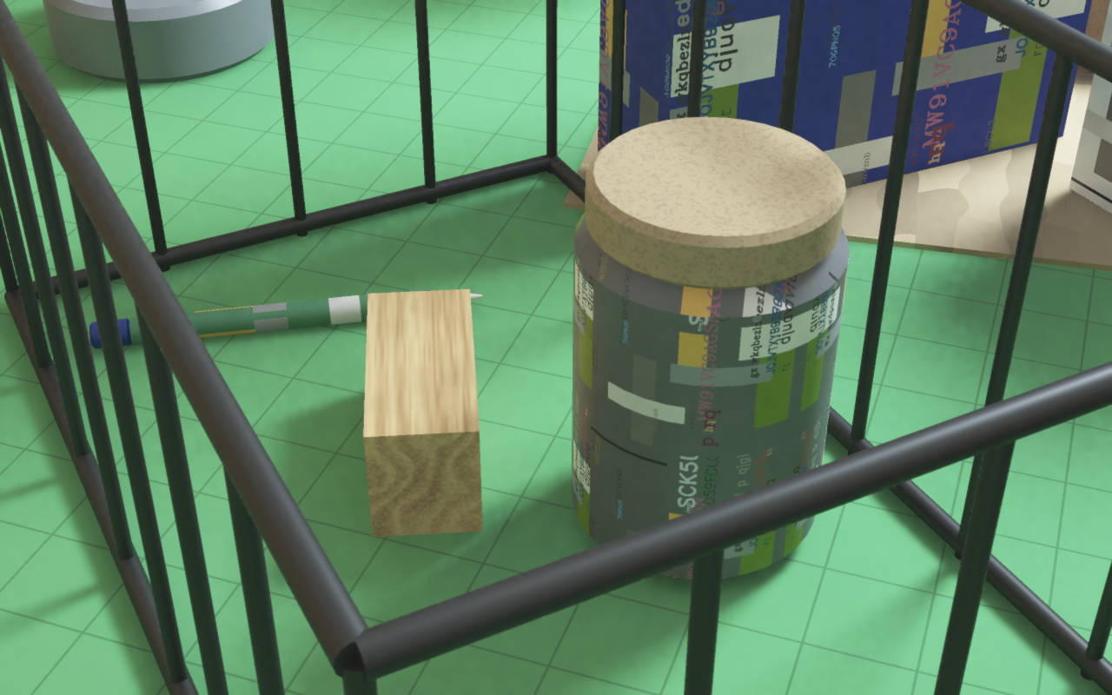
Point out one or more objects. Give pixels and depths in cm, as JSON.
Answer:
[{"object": "jar", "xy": [703, 325], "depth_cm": 37.5}]

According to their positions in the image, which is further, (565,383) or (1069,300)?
(1069,300)

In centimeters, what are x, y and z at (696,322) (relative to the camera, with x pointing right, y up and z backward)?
(3.4, 0.6, -37.5)

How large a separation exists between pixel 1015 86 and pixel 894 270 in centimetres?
10.9

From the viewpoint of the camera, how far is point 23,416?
1.613 ft

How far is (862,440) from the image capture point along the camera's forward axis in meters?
0.47

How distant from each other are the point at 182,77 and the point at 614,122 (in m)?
0.23

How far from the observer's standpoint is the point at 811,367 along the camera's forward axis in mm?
395

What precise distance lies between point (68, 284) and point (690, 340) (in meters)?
0.15

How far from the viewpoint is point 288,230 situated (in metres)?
0.58

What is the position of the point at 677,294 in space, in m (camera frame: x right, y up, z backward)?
(0.029, 0.013, -0.376)

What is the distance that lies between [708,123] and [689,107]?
9.5cm

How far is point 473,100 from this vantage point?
674mm

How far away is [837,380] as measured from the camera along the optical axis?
19.99 inches

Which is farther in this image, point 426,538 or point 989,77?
point 989,77

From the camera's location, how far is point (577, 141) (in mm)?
644

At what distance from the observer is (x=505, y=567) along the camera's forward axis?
1.429ft

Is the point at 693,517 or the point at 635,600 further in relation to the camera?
the point at 635,600
